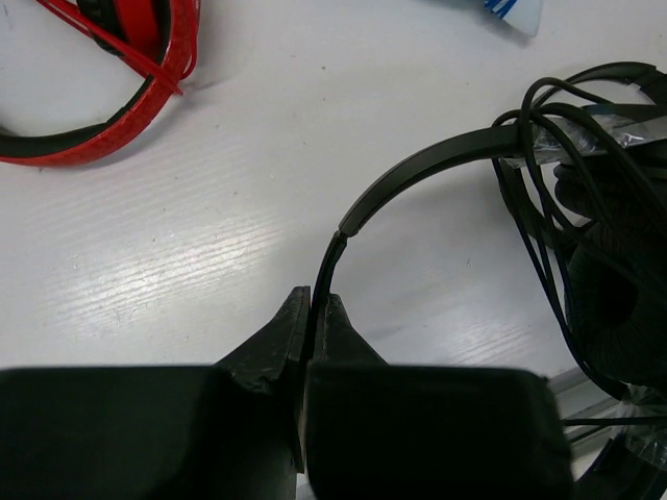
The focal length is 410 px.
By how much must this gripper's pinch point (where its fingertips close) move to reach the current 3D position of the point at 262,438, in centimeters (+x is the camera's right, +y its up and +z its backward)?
(-0.4, -0.8, 9.5)

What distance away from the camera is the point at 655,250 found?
0.127 metres

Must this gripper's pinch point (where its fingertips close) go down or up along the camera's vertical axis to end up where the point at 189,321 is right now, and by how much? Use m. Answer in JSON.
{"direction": "down", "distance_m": 0.030}

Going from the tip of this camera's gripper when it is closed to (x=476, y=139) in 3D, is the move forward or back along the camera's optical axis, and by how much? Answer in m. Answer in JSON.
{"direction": "back", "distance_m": 0.030}

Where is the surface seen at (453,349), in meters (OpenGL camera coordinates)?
(0.090, -0.072, -0.307)

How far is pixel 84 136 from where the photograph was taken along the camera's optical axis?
0.780 feet

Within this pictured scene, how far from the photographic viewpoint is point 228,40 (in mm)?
287

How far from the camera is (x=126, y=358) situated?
278mm

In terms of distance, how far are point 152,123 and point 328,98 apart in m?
0.124

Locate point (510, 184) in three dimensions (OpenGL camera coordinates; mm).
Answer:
(132, 52, -305)

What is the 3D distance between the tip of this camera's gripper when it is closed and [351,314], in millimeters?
152

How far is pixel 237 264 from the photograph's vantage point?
287 mm

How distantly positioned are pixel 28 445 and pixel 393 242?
11.03 inches

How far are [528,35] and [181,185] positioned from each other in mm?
273

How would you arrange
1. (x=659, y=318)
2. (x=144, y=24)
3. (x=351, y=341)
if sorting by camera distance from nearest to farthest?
(x=351, y=341)
(x=659, y=318)
(x=144, y=24)

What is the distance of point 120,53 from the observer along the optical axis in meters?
0.238

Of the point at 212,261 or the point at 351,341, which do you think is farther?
the point at 212,261

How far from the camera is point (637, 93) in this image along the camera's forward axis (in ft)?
1.064

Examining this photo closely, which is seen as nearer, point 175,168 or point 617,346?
point 617,346

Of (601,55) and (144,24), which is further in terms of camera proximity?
(601,55)

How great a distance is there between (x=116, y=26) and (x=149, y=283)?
0.513 feet

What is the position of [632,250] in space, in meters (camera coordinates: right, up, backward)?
(0.096, 0.001, -0.130)

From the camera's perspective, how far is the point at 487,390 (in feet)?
0.108

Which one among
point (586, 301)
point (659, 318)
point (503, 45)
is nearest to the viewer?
point (659, 318)

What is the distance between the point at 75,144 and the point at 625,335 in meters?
0.287

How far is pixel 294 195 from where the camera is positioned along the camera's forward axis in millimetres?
292
